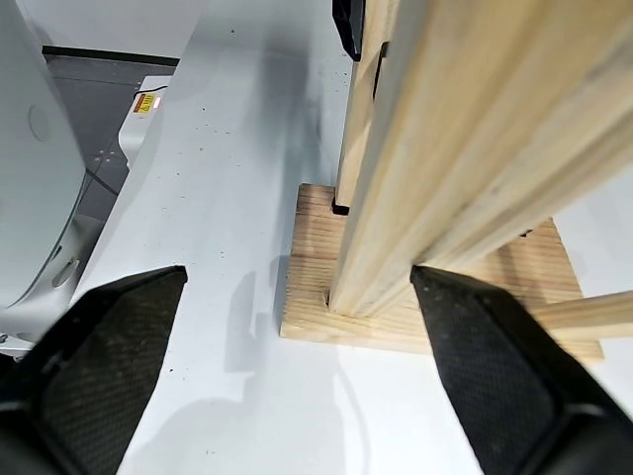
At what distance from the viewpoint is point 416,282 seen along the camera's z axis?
0.09 m

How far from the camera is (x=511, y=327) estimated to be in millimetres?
59

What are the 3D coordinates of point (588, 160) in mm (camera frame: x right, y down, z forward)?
(57, -19, 62)

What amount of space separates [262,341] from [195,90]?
0.984 ft

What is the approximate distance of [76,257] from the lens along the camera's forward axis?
9.43 inches

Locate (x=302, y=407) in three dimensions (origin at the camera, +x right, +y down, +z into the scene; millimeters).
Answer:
(-7, 103, 204)

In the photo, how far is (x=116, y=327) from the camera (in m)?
0.07

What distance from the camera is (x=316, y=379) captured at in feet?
0.70

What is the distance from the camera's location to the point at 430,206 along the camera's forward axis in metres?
0.08

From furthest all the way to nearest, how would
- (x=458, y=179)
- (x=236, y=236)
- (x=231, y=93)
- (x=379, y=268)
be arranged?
(x=231, y=93)
(x=236, y=236)
(x=379, y=268)
(x=458, y=179)

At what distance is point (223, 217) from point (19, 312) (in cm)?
16.6

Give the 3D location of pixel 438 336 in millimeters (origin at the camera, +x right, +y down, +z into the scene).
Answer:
(34, 22, 81)

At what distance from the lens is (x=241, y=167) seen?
29.9cm

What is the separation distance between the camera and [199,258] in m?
0.25

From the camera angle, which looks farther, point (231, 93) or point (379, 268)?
point (231, 93)

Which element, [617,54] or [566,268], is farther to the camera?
[566,268]

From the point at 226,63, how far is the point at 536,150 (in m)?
0.41

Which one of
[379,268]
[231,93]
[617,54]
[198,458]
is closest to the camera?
[617,54]

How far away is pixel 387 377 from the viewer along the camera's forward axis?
0.714ft

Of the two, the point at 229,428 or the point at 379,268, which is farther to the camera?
the point at 229,428

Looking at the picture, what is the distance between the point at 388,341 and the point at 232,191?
0.19 meters

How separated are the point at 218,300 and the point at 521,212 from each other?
0.21 meters

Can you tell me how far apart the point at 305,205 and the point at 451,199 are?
0.19 metres
